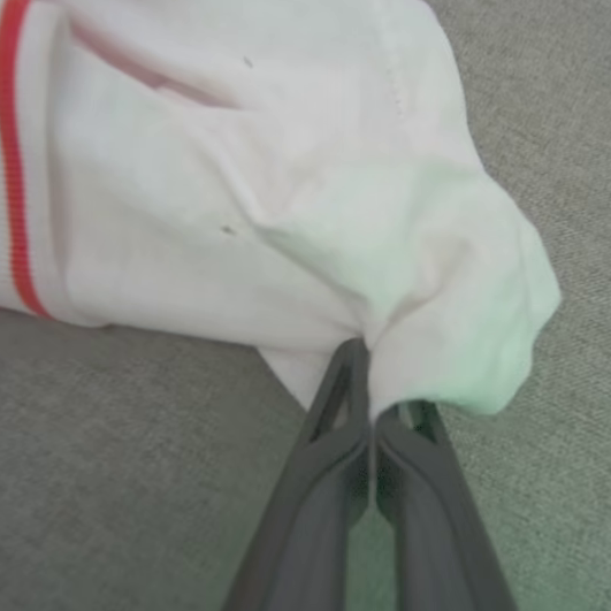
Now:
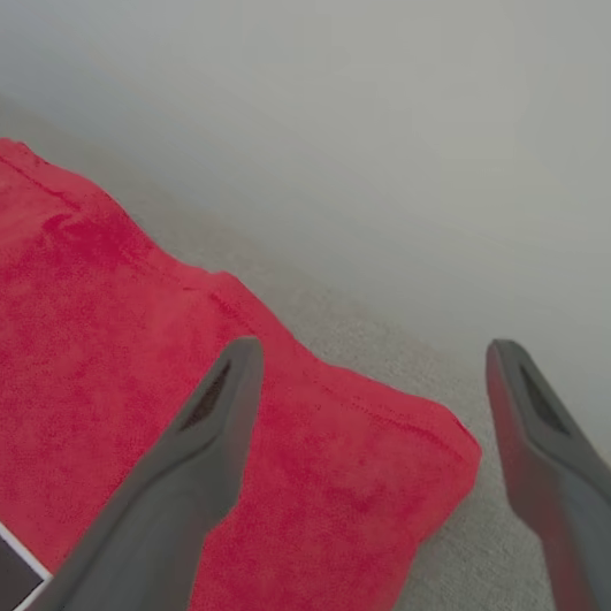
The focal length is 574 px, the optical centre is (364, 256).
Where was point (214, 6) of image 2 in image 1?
out of view
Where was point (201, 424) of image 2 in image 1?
on the gripper
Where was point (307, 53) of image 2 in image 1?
out of view
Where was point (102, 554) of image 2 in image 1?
on the gripper
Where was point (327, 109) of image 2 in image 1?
out of view
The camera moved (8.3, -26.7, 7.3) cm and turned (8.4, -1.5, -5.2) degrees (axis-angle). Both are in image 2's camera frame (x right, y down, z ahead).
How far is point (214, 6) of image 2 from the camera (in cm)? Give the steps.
In image 1: out of view, so can't triangulate
Depth by eye ≈ 41.5 cm
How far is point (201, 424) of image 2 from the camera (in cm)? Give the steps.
In image 1: it moves with the camera, so can't triangulate
Depth by eye ≈ 8.5 cm
